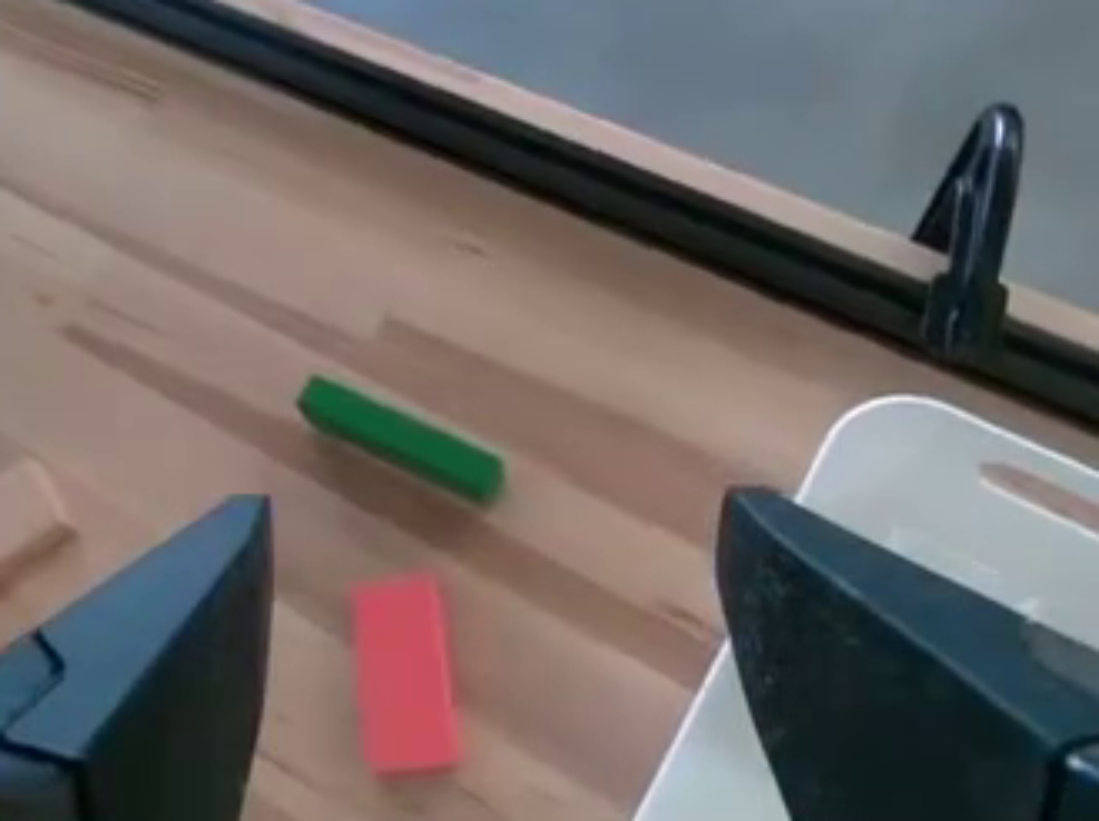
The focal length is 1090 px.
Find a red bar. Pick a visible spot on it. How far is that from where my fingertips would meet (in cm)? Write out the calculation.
Where the fingertips would meet: at (512, 535), depth ≈ 10.9 cm
Red bar: at (402, 672), depth ≈ 36.1 cm
Forward = object depth − fingertip depth = 36.1 − 10.9 = 25.2 cm
Right of the fingertips ≈ -1.2 cm
Down from the fingertips ≈ 8.8 cm
Straight-line distance = √(forward² + right² + down²) = √(25.2² + (-1.2)² + 8.8²) = 26.7 cm
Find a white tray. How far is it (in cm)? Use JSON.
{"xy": [1087, 585], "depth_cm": 32.5}
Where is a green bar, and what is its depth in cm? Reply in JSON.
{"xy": [402, 445], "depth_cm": 38.1}
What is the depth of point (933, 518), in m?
0.350
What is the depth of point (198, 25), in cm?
49.2
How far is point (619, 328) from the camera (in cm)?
41.1
